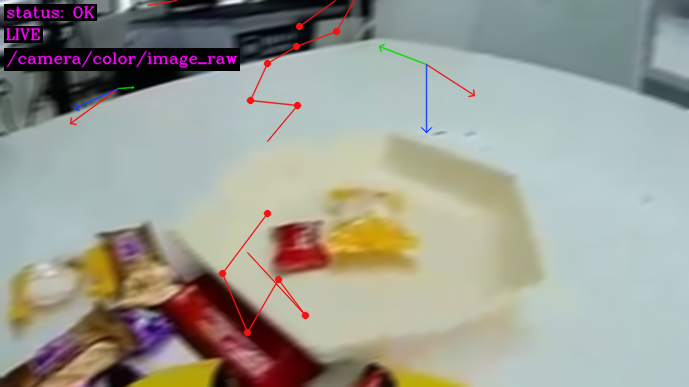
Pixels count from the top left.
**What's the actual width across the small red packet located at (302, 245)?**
29 millimetres

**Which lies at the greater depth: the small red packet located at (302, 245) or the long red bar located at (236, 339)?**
the small red packet

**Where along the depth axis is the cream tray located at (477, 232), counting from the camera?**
249 millimetres

